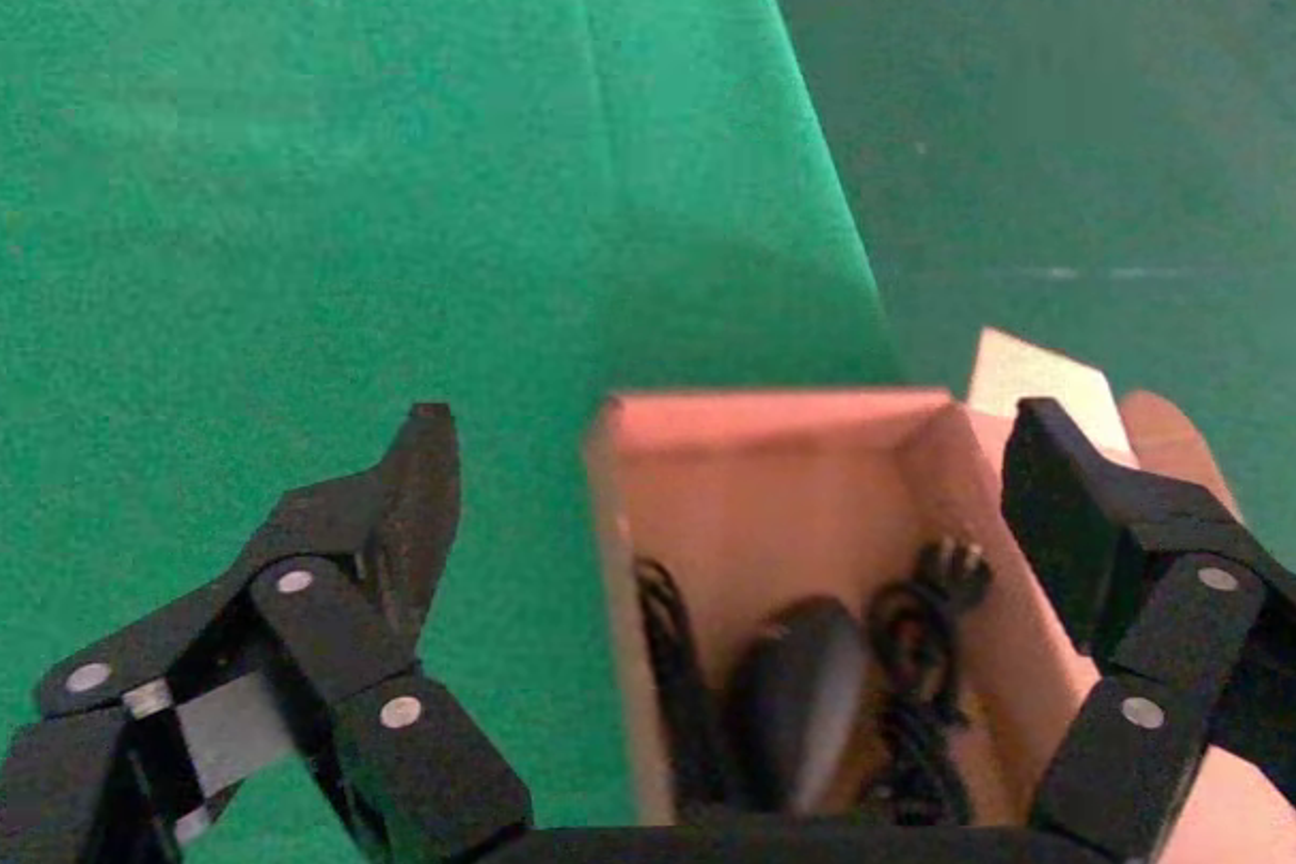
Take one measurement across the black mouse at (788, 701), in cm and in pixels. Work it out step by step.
Real span ≈ 5.3 cm
Edge pixels: (728, 686), (855, 718)
Span in the image = √((855 - 728)² + (718 - 686)²) = 131 px
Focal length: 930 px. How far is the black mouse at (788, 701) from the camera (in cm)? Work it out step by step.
Distance = focal length × real span / span in the image = 930 × 5.3 / 131 = 37.6 cm
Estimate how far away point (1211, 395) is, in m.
1.614
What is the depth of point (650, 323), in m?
0.476
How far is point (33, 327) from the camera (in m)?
0.373
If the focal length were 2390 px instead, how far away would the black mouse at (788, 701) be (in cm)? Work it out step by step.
Distance = focal length × real span / span in the image = 2390 × 5.3 / 131 = 96.7 cm
